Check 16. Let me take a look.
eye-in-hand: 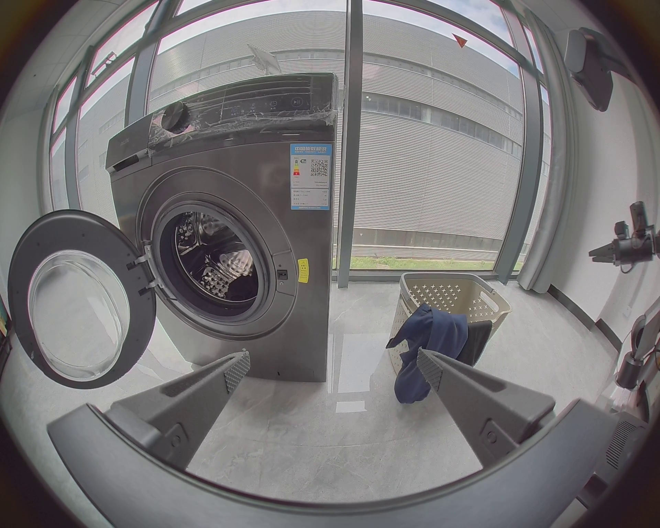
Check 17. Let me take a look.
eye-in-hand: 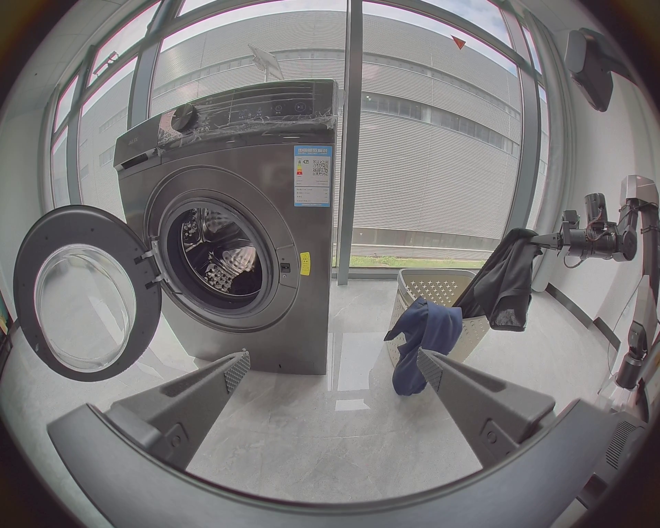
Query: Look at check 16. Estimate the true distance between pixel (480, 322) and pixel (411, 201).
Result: Around 88.4 cm.
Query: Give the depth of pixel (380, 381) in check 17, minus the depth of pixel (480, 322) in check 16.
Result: 16.8 cm.
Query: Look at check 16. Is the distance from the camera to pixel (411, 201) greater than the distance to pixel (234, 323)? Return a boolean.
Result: True
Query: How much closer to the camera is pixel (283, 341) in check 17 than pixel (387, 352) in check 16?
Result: 21.3 cm.
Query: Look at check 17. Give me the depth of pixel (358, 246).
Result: Around 124.8 cm.
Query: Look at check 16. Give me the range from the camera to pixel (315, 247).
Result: Around 33.5 cm.
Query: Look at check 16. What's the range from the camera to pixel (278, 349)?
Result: Around 47.8 cm.
